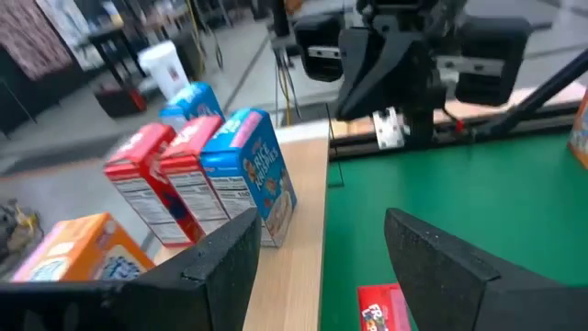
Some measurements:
**Question:** If a pan meant to centre the red box @ column 138, row 178 went the right way but far too far, which edge of the view would the red box @ column 138, row 178 drift toward, left or right?
**Answer:** right

**Question:** Panning which way, right or left, would be a mistake if you want the orange box @ column 88, row 251 centred in the shot?
**Answer:** right

